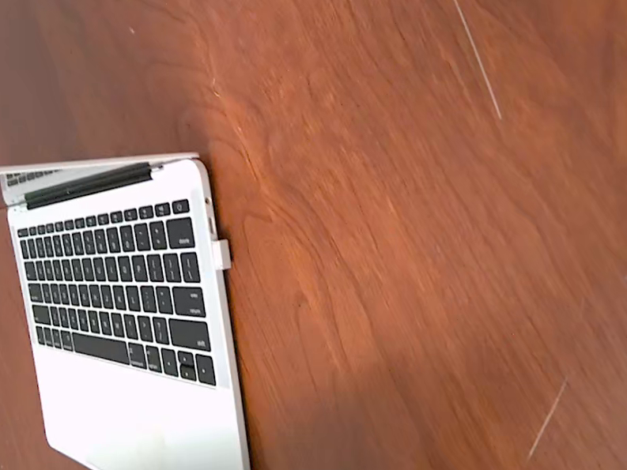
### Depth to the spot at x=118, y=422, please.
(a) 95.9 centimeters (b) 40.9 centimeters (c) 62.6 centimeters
(b)

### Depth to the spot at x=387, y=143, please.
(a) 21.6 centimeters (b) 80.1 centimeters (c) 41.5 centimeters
(a)

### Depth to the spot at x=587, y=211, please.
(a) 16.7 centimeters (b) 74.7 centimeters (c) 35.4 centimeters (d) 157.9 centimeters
(a)

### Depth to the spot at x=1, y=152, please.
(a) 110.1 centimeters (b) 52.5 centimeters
(b)

